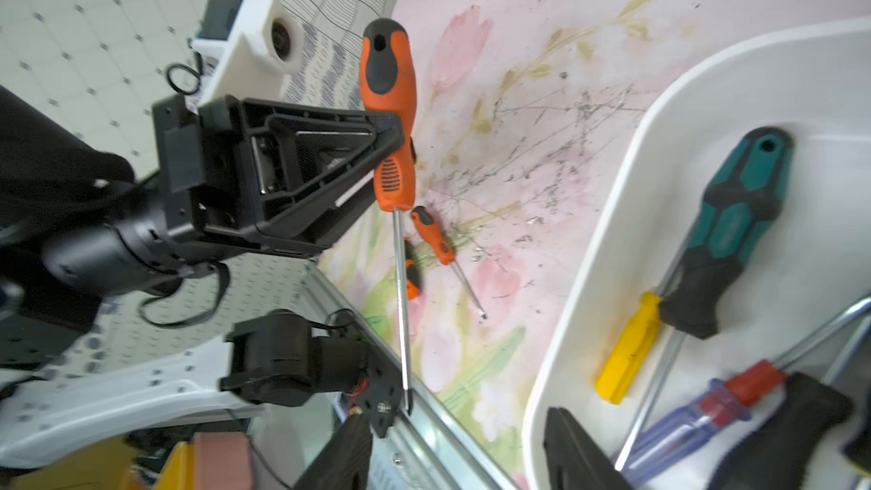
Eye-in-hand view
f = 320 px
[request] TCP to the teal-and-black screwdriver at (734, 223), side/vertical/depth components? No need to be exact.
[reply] right: 6 inches, up: 1 inch, forward: 3 inches
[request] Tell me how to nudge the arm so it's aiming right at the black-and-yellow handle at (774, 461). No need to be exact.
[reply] right: 6 inches, down: 2 inches
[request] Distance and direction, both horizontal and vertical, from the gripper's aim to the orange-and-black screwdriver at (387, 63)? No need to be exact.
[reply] left: 1 inch, up: 4 inches
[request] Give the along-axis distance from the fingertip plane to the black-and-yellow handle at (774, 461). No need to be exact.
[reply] 1 inch
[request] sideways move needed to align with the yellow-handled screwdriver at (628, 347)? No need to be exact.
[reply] right: 4 inches
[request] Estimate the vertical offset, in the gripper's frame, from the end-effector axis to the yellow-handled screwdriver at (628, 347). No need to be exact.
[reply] down: 2 inches
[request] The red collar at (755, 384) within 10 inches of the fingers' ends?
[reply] yes
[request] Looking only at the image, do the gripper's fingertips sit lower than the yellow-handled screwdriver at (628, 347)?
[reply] yes
